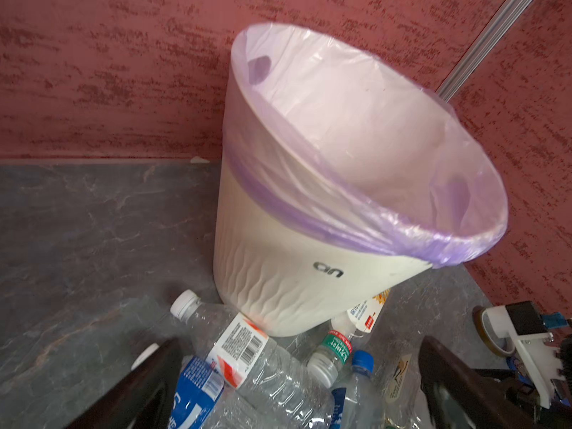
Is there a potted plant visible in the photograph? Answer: No, there is not.
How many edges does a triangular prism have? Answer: A triangular prism has nine edges.
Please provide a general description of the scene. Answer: A white bin fitted with a pale purple liner stands on a dark, marbled surface in front of a textured reddish wall. Several clear plastic bottles with assorted labels and caps lie in front of it, and dark gripper fingers appear at the lower edge. Some assorted items, including a ring-shaped object, are at the right edge.
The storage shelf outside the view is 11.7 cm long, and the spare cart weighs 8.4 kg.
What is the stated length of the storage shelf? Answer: The stated length of the storage shelf is 11.7 cm.
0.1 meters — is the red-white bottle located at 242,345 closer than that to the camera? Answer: no
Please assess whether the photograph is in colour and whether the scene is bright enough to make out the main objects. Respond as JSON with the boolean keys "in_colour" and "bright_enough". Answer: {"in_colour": true, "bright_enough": true}
